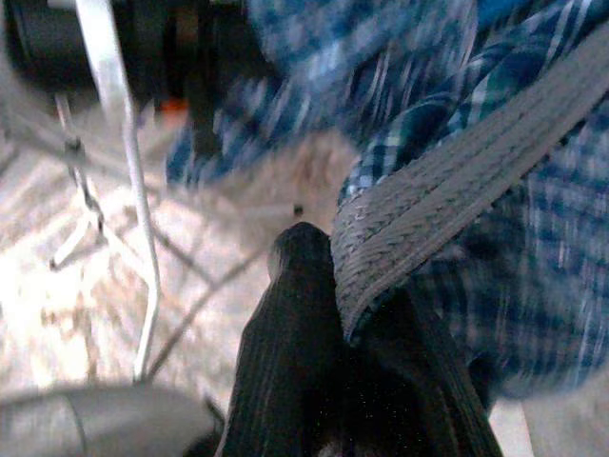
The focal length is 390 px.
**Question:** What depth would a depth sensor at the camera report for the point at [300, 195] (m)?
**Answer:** 0.99 meters from the camera.

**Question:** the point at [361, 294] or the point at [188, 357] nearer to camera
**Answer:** The point at [361, 294] is closest.

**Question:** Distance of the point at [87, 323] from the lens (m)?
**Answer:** About 1.01 meters.

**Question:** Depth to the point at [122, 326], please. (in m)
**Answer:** Around 0.99 meters.

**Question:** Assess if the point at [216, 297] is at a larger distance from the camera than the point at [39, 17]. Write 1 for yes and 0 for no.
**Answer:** 1

